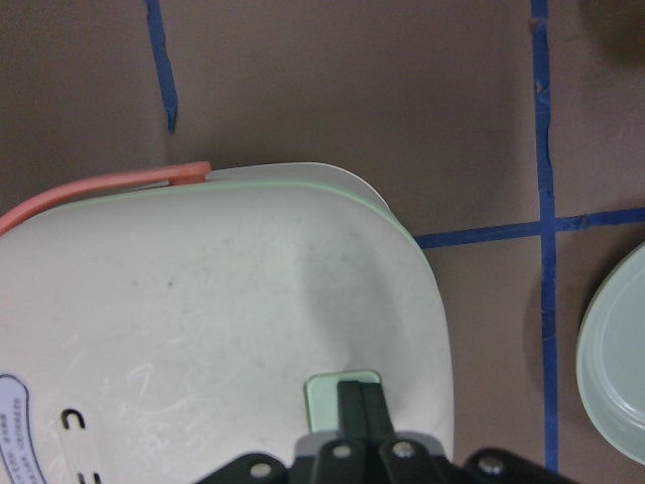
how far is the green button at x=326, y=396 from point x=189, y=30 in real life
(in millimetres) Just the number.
258

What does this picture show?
A black gripper is over a large white rounded object with a pale green edge, on a brown surface marked with blue tape, with part of a pale round object at the right.

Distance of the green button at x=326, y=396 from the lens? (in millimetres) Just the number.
155

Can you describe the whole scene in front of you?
A large white object with rounded corners and a pale green rim fills much of the left side, with a curved reddish-orange strip along its upper edge and a label at the lower left. Strips of blue tape cross on the brown surface, and a pale round object is partly in view at the right. The black gripper reaches in from the bottom, by a small pale green tab on the white object.

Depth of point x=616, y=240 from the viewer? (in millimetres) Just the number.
326

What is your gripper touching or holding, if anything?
It seems to be at a pale green tab.

